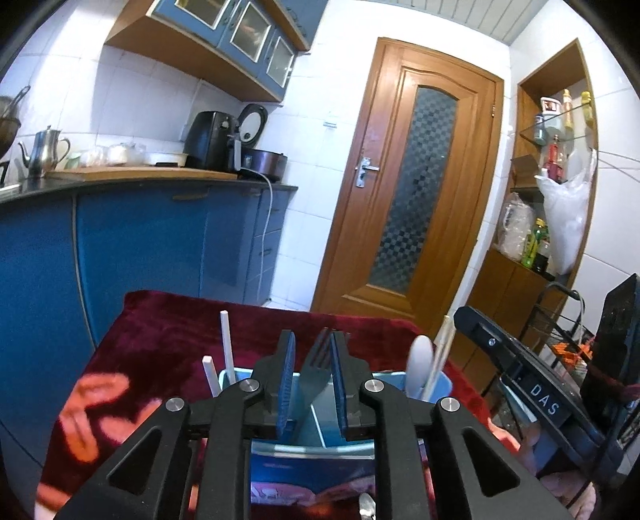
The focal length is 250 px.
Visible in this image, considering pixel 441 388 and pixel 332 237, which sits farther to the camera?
pixel 332 237

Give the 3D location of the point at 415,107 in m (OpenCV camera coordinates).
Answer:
(0.583, -0.964, 1.104)

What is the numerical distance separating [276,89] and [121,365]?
1.505 meters

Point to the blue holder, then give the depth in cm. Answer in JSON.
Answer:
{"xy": [440, 386], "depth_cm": 19.4}

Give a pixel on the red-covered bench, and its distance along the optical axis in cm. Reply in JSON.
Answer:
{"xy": [159, 340], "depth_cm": 28.5}

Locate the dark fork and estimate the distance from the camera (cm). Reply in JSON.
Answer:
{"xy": [317, 366], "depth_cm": 15.9}

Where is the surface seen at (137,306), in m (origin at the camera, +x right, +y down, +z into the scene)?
(-0.293, 0.054, 0.329)

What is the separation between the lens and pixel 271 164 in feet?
3.976

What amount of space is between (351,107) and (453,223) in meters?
0.906

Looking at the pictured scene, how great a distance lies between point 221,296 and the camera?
1028 millimetres

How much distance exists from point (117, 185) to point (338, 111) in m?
1.281

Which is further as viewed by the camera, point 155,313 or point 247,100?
point 247,100

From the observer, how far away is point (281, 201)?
1354 mm

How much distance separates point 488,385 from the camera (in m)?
0.510

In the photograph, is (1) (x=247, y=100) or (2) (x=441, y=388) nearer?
(2) (x=441, y=388)

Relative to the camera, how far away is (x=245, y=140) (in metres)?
1.262

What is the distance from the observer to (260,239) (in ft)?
4.100

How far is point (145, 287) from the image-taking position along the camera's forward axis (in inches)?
22.32

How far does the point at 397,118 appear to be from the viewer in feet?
3.772

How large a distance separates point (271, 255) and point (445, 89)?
59.50 inches
